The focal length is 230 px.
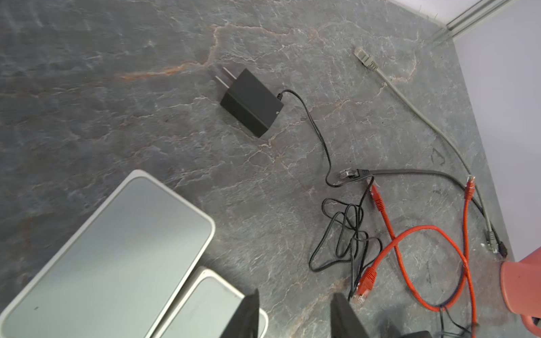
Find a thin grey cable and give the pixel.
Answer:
(370,62)

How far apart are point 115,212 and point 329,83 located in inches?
10.59

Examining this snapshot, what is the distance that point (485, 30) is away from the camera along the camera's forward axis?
0.53 metres

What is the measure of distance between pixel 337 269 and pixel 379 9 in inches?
16.65

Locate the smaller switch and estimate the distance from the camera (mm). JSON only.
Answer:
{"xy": [194, 329], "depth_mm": 158}

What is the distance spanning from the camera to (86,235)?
14.8 centimetres

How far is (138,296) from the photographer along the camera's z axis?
15.1cm

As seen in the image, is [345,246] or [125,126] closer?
[125,126]

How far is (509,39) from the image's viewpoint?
1.626 ft

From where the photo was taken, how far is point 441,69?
1.575ft

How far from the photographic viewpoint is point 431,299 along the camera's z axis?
0.31m

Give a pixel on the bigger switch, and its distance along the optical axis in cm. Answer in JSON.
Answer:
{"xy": [110, 270], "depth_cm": 14.8}

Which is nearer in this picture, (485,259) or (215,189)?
(215,189)

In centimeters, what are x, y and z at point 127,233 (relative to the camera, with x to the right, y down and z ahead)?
(-9.2, 4.0, 15.6)

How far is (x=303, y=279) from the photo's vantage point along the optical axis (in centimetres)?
22.5

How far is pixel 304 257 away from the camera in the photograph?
0.23 metres

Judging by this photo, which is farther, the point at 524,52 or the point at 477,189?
the point at 524,52

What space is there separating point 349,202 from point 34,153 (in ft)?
0.92

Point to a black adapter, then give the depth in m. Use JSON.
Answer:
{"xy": [250, 101], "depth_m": 0.213}

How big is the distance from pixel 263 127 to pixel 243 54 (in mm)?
88

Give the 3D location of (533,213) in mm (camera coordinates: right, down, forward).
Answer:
(601, 96, 462)
